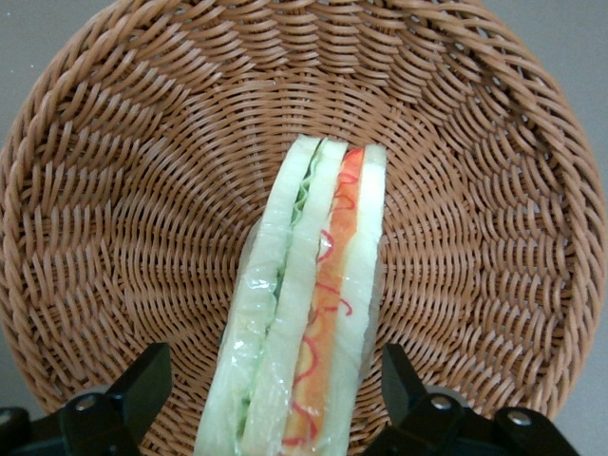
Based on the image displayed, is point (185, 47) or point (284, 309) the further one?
point (185, 47)

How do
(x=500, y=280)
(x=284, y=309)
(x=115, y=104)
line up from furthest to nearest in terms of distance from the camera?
(x=500, y=280), (x=115, y=104), (x=284, y=309)

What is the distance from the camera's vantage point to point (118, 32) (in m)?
0.157

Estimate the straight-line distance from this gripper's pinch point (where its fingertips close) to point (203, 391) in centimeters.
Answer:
10.2

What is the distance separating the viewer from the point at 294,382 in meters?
0.120

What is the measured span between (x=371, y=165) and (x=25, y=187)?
16.6cm

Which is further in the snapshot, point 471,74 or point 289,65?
point 289,65

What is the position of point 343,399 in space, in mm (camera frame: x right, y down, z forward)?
(12, 55, 121)

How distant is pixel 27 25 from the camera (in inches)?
8.35

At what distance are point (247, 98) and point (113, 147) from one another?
0.252ft

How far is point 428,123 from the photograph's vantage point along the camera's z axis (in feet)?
0.657

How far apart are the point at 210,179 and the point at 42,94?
84 millimetres

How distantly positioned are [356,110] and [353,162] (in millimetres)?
42

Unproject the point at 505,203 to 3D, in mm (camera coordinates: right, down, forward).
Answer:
(104, -15, 191)

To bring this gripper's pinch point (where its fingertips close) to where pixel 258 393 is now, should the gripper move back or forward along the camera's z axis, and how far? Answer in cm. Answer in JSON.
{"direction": "back", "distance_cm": 4.6}

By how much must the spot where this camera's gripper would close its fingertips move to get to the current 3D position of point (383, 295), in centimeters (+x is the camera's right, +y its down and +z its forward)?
(5.7, -1.6, 5.2)

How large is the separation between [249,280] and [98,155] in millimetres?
120

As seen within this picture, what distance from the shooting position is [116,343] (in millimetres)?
220

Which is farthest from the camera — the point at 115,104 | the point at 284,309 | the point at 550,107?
the point at 115,104

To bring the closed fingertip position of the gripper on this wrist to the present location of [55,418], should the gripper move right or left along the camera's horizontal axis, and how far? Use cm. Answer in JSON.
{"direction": "left", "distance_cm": 5.7}

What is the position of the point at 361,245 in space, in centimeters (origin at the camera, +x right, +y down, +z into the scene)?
(2.2, 0.5, 14.8)

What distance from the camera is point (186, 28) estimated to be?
0.167 m

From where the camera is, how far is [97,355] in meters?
0.211

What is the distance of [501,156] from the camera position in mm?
181

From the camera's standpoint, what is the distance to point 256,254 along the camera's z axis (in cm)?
14.3

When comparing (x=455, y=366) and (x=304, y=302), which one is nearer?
(x=304, y=302)

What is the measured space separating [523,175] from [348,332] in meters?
0.118
